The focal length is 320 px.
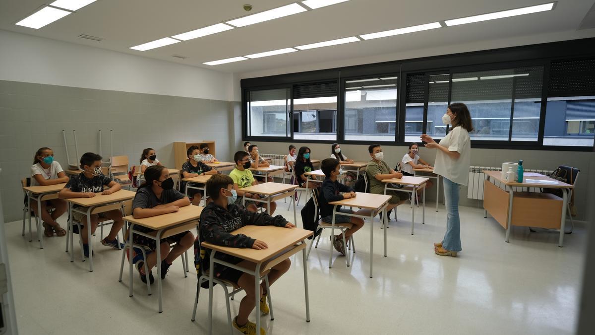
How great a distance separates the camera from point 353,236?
14.9ft

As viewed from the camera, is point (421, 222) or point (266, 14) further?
point (421, 222)

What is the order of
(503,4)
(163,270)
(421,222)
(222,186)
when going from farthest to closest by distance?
1. (421,222)
2. (503,4)
3. (163,270)
4. (222,186)

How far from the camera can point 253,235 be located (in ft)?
7.70

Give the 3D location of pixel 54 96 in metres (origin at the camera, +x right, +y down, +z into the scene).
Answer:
(-4.38, -1.29, 5.76)

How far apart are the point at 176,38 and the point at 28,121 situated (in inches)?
113

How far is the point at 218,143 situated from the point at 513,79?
6964 mm

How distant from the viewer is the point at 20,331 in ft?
8.09

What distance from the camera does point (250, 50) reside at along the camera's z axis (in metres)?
6.43

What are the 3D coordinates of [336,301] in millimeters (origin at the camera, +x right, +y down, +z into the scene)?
(347, 1197, 2846)

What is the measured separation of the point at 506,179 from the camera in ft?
14.4

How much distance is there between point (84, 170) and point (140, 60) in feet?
13.7

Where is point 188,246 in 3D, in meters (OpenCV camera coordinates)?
(-1.08, 0.78, 3.18)

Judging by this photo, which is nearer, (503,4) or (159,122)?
(503,4)

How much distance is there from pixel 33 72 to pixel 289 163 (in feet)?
16.0

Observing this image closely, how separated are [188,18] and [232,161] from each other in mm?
5212

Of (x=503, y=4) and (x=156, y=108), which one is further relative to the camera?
(x=156, y=108)

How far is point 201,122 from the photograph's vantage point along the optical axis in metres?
8.48

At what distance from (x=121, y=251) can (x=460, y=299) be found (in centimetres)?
387

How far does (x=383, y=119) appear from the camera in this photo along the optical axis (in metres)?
7.27

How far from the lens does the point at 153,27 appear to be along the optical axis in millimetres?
4945

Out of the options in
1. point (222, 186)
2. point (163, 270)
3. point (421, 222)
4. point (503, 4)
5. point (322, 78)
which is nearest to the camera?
point (222, 186)

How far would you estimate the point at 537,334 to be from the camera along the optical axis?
2414 mm
